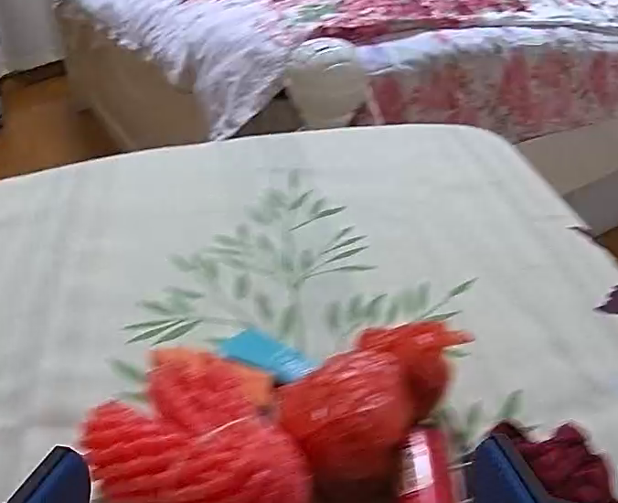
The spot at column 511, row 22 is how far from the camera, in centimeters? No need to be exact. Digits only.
85
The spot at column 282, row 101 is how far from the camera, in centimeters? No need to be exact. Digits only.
67
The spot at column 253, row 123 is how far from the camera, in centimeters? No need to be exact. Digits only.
70
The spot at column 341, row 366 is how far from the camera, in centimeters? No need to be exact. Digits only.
19
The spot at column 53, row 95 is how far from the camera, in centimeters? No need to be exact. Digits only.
240
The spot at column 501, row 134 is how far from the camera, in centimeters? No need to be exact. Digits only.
90
